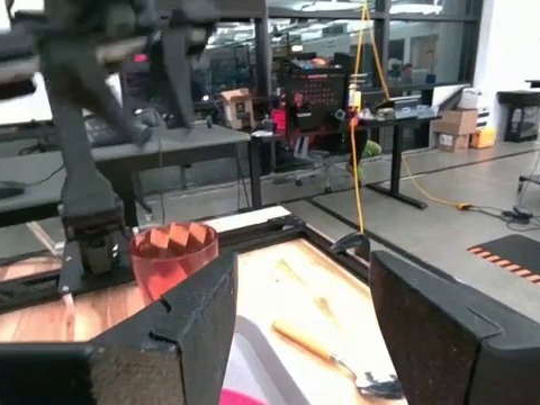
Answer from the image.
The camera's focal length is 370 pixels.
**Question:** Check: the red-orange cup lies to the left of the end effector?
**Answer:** Yes

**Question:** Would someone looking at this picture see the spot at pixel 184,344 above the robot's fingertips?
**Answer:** No

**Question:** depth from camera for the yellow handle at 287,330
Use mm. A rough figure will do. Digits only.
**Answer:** 469

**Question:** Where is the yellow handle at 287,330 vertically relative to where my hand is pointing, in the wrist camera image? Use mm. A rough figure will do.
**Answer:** 263 down

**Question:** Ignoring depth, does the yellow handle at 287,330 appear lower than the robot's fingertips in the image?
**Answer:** Yes

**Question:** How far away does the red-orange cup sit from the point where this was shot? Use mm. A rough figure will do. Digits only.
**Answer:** 400

